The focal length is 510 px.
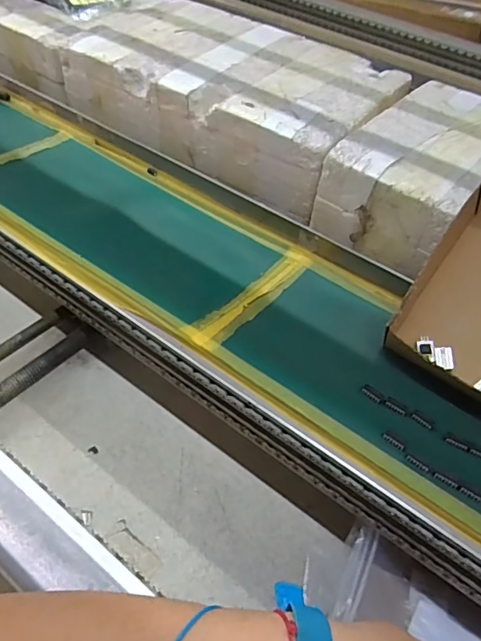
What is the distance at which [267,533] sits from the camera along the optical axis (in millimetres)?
456

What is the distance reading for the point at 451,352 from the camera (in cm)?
45.1

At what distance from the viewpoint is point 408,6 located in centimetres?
123.0

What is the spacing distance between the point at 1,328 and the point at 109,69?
0.402 metres

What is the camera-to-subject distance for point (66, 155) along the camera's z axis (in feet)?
2.192

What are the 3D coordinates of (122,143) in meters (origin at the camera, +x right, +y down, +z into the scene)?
(-0.158, -0.237, 0.682)

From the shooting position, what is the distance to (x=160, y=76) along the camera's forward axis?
0.704 meters

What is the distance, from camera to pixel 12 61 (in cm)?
87.9

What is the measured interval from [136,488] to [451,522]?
0.894 feet

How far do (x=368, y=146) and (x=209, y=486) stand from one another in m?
0.423

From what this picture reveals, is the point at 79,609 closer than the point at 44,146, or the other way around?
the point at 79,609

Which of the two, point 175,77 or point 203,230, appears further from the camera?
point 175,77

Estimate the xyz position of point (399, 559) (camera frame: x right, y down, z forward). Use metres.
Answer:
(0.133, 0.200, 0.427)

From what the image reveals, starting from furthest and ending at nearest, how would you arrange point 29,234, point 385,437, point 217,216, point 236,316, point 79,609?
1. point 217,216
2. point 29,234
3. point 236,316
4. point 385,437
5. point 79,609

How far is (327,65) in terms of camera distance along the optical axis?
0.763 meters

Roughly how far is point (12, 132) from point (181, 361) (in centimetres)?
46.9

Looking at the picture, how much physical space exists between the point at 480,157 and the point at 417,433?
37.3cm

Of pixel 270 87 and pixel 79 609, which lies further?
pixel 270 87

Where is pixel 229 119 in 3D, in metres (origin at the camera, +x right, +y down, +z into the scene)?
(-0.014, -0.259, 0.656)

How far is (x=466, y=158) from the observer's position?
60.0 cm

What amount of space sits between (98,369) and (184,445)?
0.136m

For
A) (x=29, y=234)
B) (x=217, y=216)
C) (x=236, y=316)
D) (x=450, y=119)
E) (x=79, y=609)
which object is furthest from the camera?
(x=450, y=119)

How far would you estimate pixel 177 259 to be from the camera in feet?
1.791
